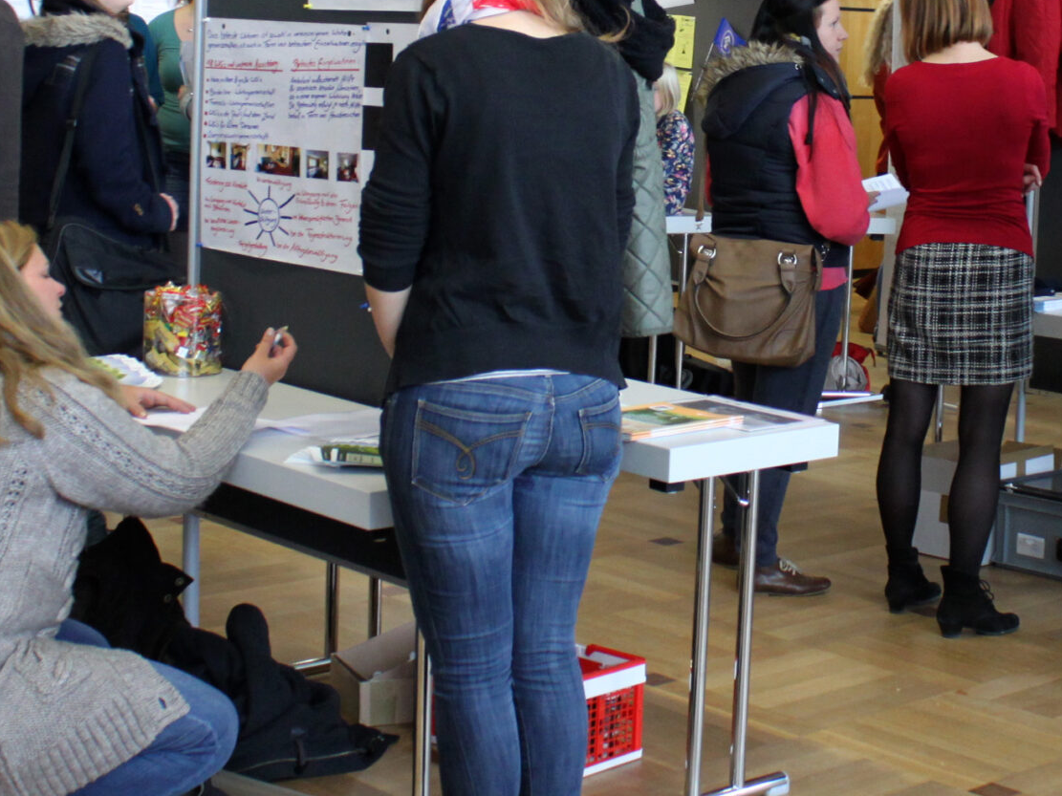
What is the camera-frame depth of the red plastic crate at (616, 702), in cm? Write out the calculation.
Edges: (590, 644), (596, 774)
True size parallel to the image plane ~ 23.8 cm
Size in pixels = sqrt((596 - 590)**2 + (774 - 644)**2) = 130 px
Focal length ~ 1960 px
Distance = focal length * true size / size in pixels = 1960 * 23.8 / 130 = 358.8 cm
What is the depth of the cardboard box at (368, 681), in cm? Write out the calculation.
Edges: (384, 630), (384, 726)
True size parallel to the image plane ~ 18.4 cm
Size in pixels = 726 - 630 = 96 px
Distance = focal length * true size / size in pixels = 1960 * 18.4 / 96 = 375.7 cm
